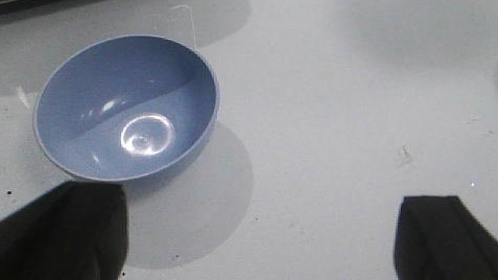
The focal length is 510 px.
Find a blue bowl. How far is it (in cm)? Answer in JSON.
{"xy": [127, 109], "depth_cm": 43.1}
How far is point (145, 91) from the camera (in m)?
0.436
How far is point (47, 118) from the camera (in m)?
0.382
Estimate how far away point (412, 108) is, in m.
0.439
